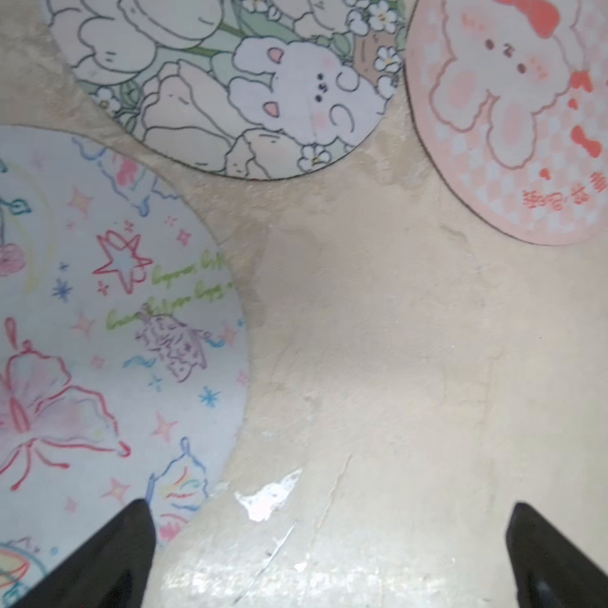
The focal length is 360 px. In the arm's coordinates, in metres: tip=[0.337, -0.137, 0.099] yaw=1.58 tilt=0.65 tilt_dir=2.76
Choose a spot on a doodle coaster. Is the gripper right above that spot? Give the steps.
Doodle coaster: pixel (524, 84)
Spot straight below the gripper: (293, 452)
Gap right in the image ≈ 0.134 m
Gap up in the image ≈ 0.195 m
Image right, in the arm's axes = (cos(yaw), sin(yaw)) = (cos(1.58), sin(1.58)) = (-0.009, 1.000)
Image up, in the arm's axes = (-sin(yaw), cos(yaw)) = (-1.000, -0.009)
Move = gap right × image right + gap up × image up = 0.134 × (-0.009, 1.000) + 0.195 × (-1.000, -0.009) = (-0.196, 0.132) m
Target = tip + move = (0.337, -0.137) + (-0.196, 0.132) = (0.141, -0.005) m
Distance to move = √((-0.196)² + 0.132²) = 0.236 m
Lined up (within 0.02 m)? 0.236 ≥ 0.02, so no
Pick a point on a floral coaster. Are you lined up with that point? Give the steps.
Floral coaster: pixel (253, 89)
Spot straight below the gripper: (293, 452)
Gap right in the image ≈ -0.024 m
Gap up in the image ≈ 0.162 m
Image right, in the arm's axes = (cos(yaw), sin(yaw)) = (cos(1.58), sin(1.58)) = (-0.009, 1.000)
Image up, in the arm's axes = (-sin(yaw), cos(yaw)) = (-1.000, -0.009)
Move = gap right × image right + gap up × image up = -0.024 × (-0.009, 1.000) + 0.162 × (-1.000, -0.009) = (-0.162, -0.025) m
Target = tip + move = (0.337, -0.137) + (-0.162, -0.025) = (0.175, -0.162) m
Distance to move = √((-0.162)² + (-0.025)²) = 0.164 m
Lined up (within 0.02 m)? 0.164 ≥ 0.02, so no
